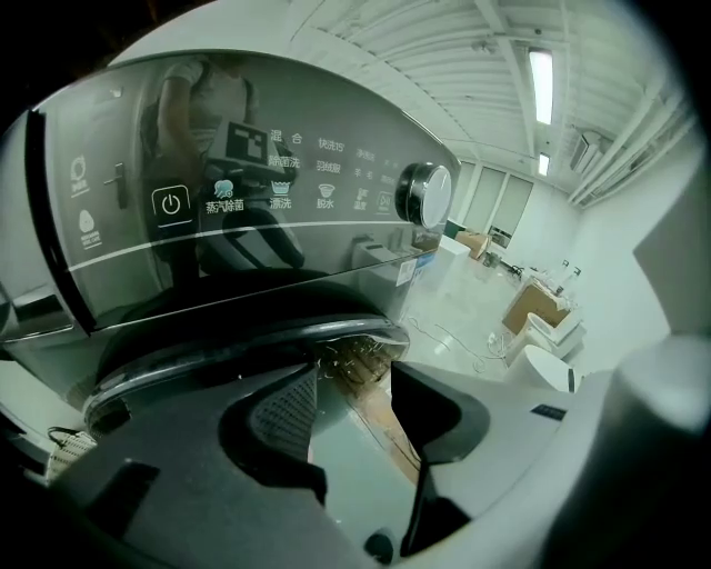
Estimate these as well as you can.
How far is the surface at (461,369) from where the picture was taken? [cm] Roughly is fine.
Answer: 124cm.
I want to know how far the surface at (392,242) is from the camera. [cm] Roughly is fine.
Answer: 18cm.
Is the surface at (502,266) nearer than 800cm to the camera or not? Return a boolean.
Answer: True
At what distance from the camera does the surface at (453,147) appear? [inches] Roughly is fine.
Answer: 156in.
